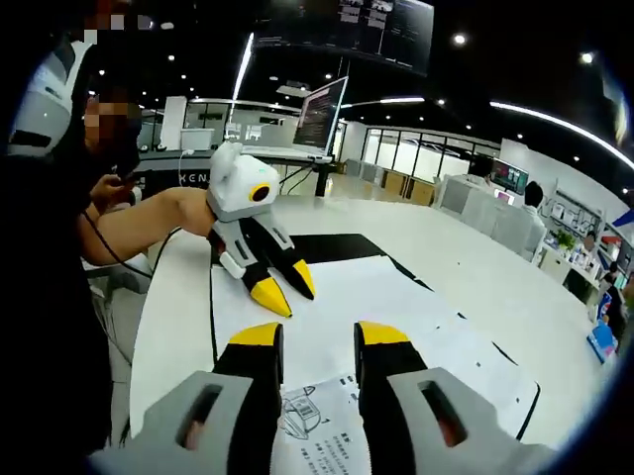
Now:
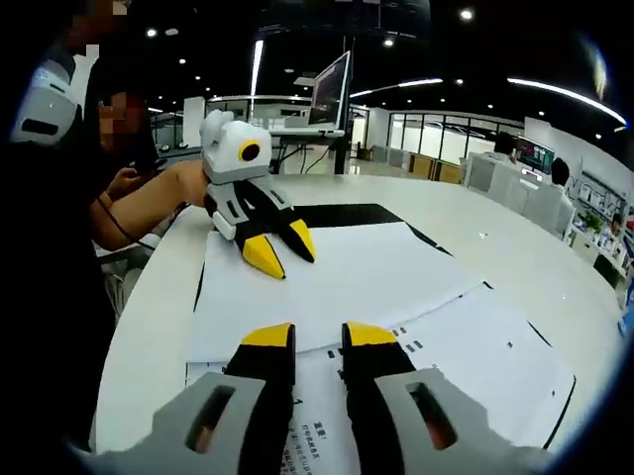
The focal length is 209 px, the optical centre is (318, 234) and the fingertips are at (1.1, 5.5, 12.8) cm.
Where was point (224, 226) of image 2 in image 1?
[233, 266]
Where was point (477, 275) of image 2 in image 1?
[453, 307]
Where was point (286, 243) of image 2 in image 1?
[289, 282]
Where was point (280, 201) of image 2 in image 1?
[282, 239]
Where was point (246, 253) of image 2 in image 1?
[255, 293]
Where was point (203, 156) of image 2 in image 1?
[209, 190]
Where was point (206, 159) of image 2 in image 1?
[213, 195]
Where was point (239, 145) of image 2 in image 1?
[251, 187]
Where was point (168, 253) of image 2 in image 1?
[170, 284]
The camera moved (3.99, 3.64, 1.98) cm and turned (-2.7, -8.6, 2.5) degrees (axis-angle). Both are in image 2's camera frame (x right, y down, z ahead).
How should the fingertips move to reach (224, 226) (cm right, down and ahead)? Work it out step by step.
Match in image 1: (233, 266)
Lens distortion: small
Corrected for the turn = (233, 266) rotated by (2.7, 8.6, -2.5) degrees = (269, 258)
Shift in x = 269 - 224 = 45 px
Pixels from centre = 269 - 318 = -49 px
Depth = (focal length × move right - pixels from centre × move ahead) / shift = (209 × 3.99 - (-49) × 1.98) / 45 = (833.91 - (-97.02)) / 45 = 930.93 / 45 = 20.7 cm
Right of the camera ≈ -10.0 cm
Down from the camera ≈ -0.9 cm
Offset = (right, down, depth) - fingertips = (-10.0, -0.9, 20.7) - (1.1, 5.5, 12.8) = (-11.1, -6.4, 7.9) cm
Between the fingers? no
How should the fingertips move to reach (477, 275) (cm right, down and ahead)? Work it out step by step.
Match in image 1: (453, 307)
Lens distortion: too large to triangulate
Estimated depth ≈ 21.0 cm
Right of the camera ≈ 20.9 cm
Down from the camera ≈ 5.4 cm
Offset = (right, down, depth) - fingertips = (20.9, 5.4, 21.0) - (1.1, 5.5, 12.8) = (19.8, -0.1, 8.2) cm
Between the fingers? no
